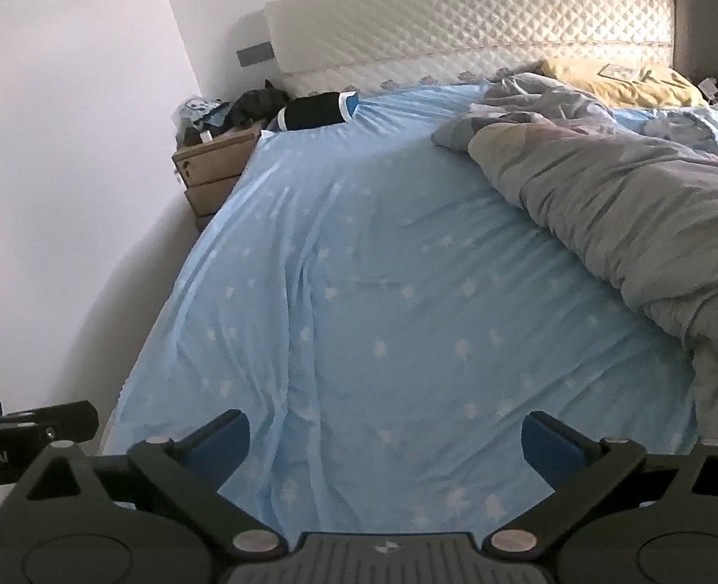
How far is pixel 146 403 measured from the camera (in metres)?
0.69

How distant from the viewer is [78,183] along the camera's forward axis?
1139mm

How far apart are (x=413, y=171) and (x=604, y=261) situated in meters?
0.58

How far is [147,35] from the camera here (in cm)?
142.5

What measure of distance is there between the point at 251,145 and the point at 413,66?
705 mm

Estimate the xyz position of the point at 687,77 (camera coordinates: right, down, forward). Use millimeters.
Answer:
(1396, -963, 1327)

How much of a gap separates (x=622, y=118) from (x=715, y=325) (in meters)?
0.93

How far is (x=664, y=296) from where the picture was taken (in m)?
0.52

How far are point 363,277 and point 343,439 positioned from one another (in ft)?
1.10

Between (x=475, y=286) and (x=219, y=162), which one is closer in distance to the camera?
(x=475, y=286)

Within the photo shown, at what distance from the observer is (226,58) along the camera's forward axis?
5.699 feet

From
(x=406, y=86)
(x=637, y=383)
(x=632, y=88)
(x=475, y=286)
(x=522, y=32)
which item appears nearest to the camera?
(x=637, y=383)

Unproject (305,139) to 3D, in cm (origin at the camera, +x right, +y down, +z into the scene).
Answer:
(-19.1, -53.2, 145.5)

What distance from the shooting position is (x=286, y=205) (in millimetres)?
1095

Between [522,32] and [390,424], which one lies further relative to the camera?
[522,32]

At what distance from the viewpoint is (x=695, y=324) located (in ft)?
1.55

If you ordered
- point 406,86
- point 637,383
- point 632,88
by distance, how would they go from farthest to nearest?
point 406,86 → point 632,88 → point 637,383

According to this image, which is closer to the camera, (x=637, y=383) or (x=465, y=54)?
(x=637, y=383)

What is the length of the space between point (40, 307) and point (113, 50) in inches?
37.70

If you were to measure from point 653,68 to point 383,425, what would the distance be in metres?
1.67

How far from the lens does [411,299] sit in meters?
0.73

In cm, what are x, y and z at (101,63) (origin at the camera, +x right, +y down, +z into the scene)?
(-91.5, -80.7, 118.8)

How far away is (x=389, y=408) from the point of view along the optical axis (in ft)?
1.89
